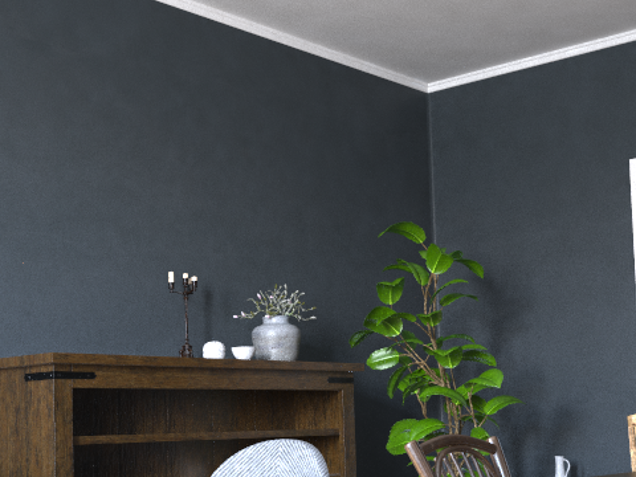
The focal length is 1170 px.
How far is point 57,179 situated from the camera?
524cm

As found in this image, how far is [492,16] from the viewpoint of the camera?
6342 millimetres

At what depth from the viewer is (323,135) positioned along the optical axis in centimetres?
669

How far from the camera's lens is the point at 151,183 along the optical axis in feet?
18.6

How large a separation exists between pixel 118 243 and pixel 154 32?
1.08 m

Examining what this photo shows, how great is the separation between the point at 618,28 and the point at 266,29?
1.94 m

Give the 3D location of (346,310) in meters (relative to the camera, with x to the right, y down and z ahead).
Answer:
(0.16, 0.41, 6.64)

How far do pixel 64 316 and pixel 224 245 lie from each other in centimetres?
107

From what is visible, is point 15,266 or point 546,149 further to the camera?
point 546,149

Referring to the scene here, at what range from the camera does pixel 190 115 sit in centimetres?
591

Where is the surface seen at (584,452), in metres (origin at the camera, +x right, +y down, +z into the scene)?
(1.51, 1.21, 6.53)

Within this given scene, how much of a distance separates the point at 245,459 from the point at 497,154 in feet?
12.1

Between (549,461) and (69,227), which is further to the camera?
(549,461)

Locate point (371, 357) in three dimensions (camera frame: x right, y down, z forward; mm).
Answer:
(284, 629, 6192)

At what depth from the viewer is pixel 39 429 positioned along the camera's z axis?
15.1ft

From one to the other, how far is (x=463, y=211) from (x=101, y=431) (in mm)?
2975

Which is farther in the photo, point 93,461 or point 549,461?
point 549,461

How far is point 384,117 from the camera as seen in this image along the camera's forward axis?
23.5ft

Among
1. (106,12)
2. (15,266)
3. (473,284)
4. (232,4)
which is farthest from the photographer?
(473,284)

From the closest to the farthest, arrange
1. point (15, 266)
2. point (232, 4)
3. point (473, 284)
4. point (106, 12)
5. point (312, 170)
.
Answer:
point (15, 266) < point (106, 12) < point (232, 4) < point (312, 170) < point (473, 284)

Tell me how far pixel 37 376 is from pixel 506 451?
10.6 ft

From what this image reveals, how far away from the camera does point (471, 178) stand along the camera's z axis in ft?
23.8

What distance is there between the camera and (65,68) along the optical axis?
17.6 feet
